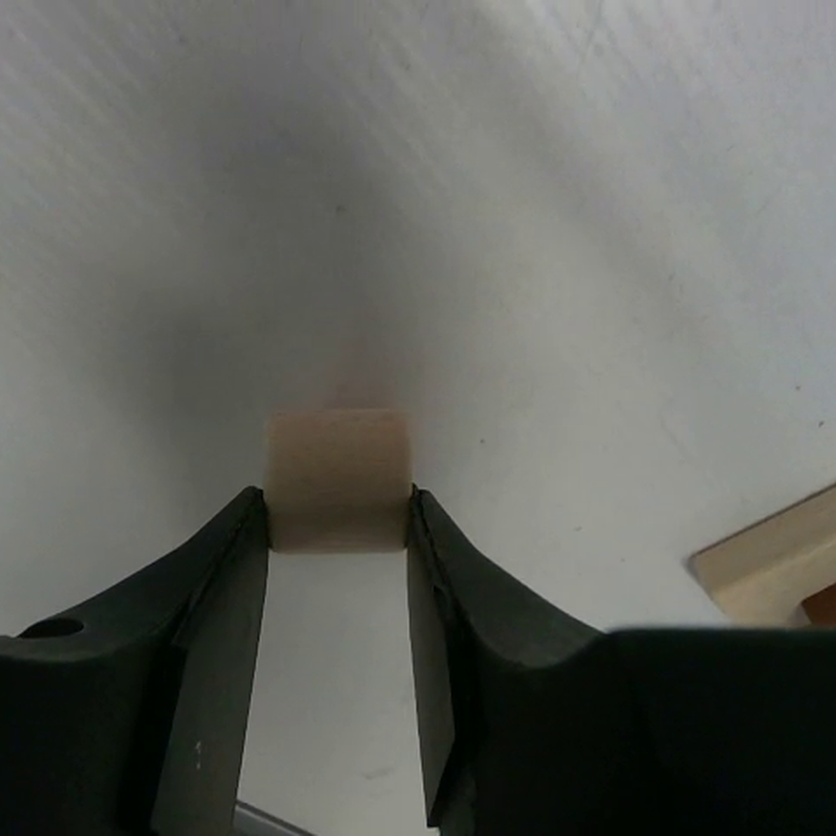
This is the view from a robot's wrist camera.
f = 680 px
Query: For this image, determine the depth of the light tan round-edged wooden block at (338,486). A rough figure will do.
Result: 135 millimetres
